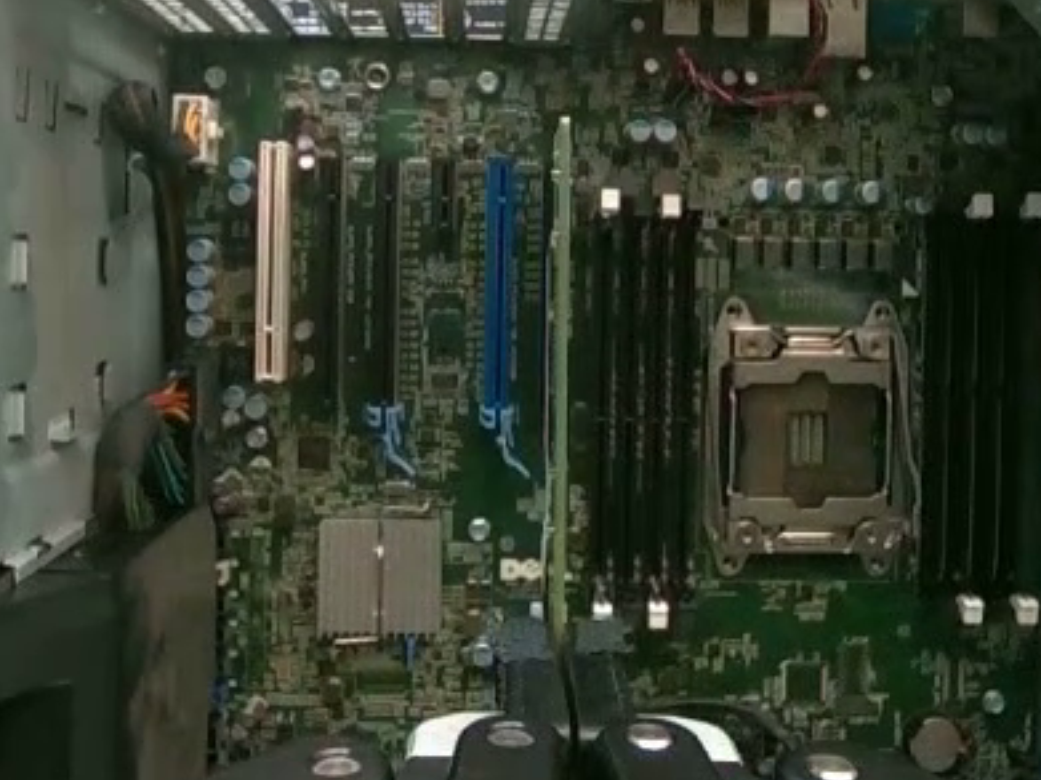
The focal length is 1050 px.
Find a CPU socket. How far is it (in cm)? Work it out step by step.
Position in the image: (805, 429)
Opposite edges: (808, 328), (808, 552)
Span in pixels = 552 - 328 = 224 px
Real span ≈ 8.2 cm
Distance from the camera = focal length · real span / span in pixels = 1050 · 8.2 / 224 = 38.4 cm
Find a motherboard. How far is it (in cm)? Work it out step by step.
Position in the image: (626, 331)
Opposite edges: (195, 378), (1028, 393)
Span in pixels = √((1028 - 195)² + (393 - 378)²) = 833 px
Real span ≈ 30.6 cm
Distance from the camera = focal length · real span / span in pixels = 1050 · 30.6 / 833 = 38.6 cm
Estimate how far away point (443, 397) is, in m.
0.39
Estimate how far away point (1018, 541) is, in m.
0.39
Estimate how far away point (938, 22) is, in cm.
39.0
